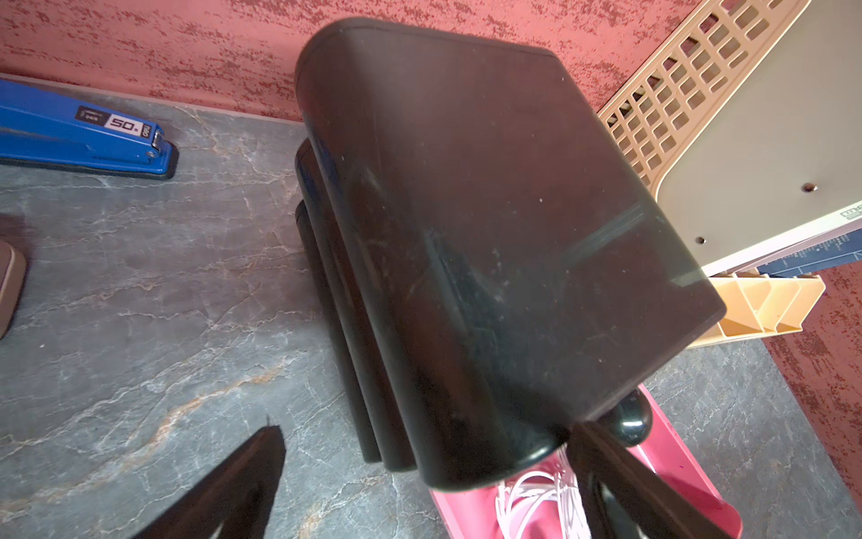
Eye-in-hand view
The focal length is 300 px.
The side of the gripper that the blue stapler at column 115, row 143 is on is the left.
In this camera frame, the fingers aim at the blue stapler once they move up.
